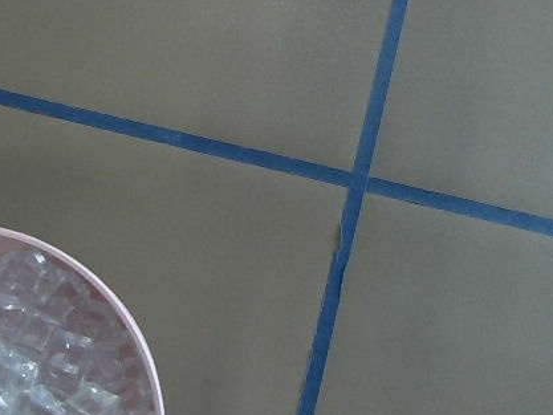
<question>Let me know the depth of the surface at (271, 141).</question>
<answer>390 mm</answer>
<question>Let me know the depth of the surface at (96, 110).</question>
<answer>390 mm</answer>
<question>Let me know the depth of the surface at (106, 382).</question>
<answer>323 mm</answer>
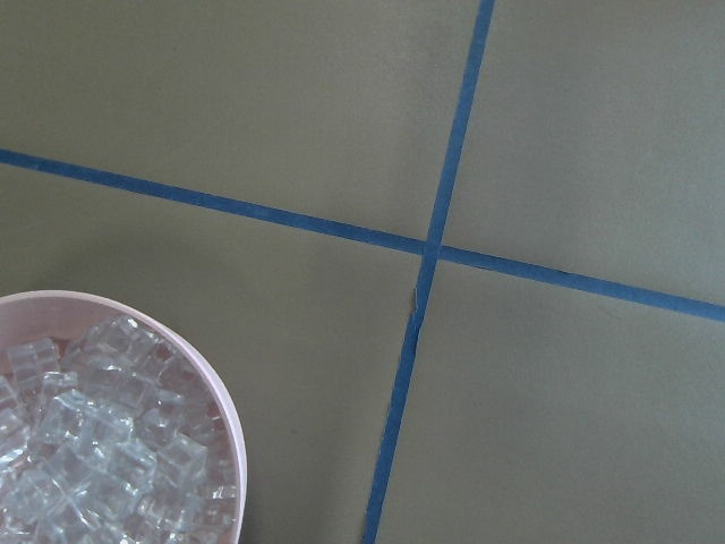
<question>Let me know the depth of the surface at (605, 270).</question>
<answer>352 mm</answer>
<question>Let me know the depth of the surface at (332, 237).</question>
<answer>363 mm</answer>
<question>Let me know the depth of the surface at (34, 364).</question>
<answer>317 mm</answer>
